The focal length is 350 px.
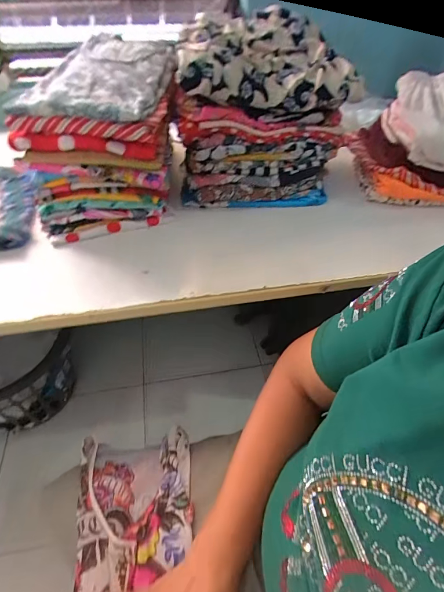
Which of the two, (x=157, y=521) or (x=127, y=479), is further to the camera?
(x=127, y=479)

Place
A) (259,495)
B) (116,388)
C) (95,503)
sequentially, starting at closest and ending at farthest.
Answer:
(259,495) < (95,503) < (116,388)

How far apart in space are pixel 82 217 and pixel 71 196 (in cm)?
3.4

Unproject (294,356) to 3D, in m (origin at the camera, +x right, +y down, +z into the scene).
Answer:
(0.085, 0.071, 0.407)

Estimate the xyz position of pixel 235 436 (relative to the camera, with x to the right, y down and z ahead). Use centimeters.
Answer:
(1.9, 20.5, 50.6)

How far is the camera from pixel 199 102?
503 millimetres

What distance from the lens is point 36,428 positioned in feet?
3.310

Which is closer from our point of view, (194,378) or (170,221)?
(170,221)

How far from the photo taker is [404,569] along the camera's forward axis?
201mm

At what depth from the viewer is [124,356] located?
3.569 ft

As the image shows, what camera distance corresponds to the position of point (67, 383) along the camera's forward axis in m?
1.037

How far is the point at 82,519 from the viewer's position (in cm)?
42.5

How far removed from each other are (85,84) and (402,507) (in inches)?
21.04

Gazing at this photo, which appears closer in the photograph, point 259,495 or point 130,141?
point 259,495

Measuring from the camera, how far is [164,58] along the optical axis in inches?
21.01

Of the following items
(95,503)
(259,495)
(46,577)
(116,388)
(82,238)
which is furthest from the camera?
(116,388)

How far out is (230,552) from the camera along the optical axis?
1.154 feet

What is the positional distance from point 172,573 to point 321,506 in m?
0.223

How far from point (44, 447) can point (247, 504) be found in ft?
2.723

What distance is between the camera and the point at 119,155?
458 millimetres

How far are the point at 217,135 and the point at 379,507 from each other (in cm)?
48.8

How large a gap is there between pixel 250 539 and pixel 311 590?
0.122 metres

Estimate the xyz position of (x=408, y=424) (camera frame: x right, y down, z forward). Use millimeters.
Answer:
(118, 81, 218)
